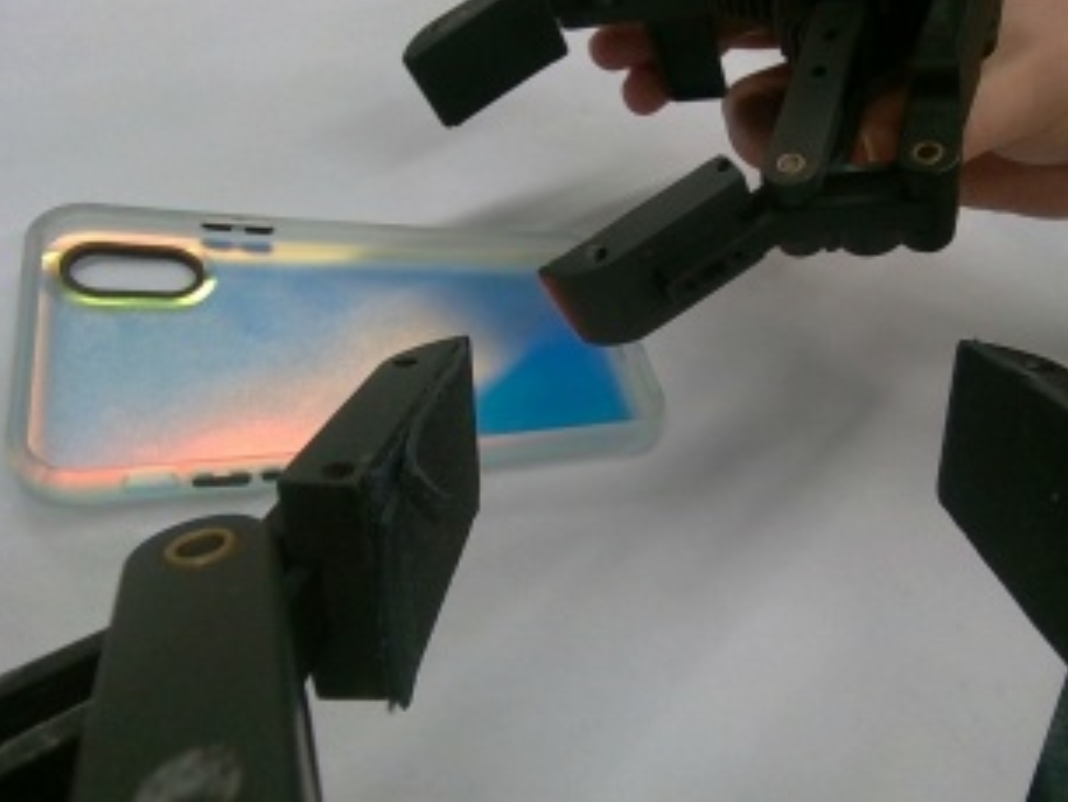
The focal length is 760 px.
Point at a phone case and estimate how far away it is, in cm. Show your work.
Position in the image: (208, 323)
Edges: (20, 348), (660, 388)
Span in the image = sqrt((660 - 20)^2 + (388 - 348)^2) = 641 px
True span: about 15.7 cm
Depth = focal length * true span / span in the image = 760 * 15.7 / 641 = 18.6 cm
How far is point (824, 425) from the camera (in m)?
0.250
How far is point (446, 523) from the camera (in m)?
0.086
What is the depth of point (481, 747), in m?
0.157
